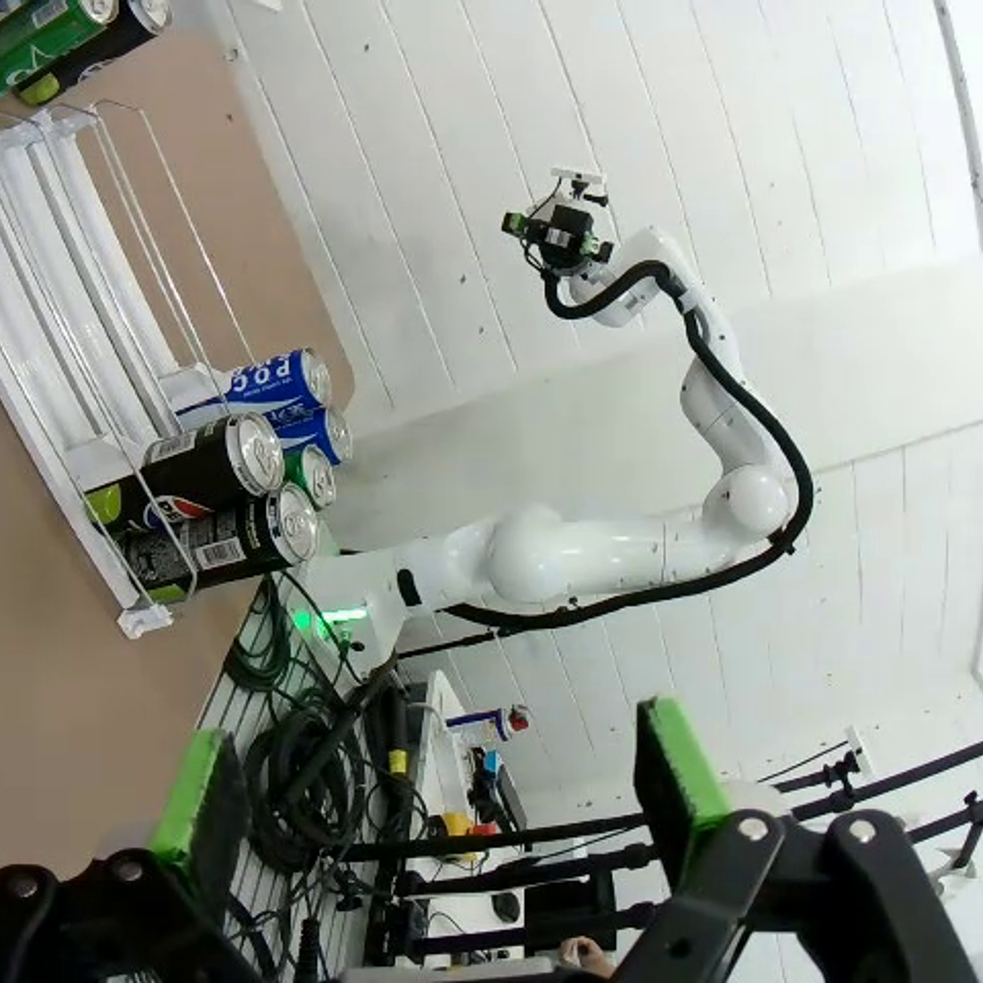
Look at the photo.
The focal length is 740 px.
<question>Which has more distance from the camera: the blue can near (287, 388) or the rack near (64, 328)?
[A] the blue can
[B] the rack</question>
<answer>A</answer>
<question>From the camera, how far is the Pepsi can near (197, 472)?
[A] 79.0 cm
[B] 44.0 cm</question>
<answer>B</answer>
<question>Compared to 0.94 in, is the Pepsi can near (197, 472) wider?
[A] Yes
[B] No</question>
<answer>A</answer>
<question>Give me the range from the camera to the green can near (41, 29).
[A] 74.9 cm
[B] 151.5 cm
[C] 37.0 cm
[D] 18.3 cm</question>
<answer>C</answer>
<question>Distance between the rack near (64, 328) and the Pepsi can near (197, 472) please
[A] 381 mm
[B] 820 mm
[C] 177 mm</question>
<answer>C</answer>
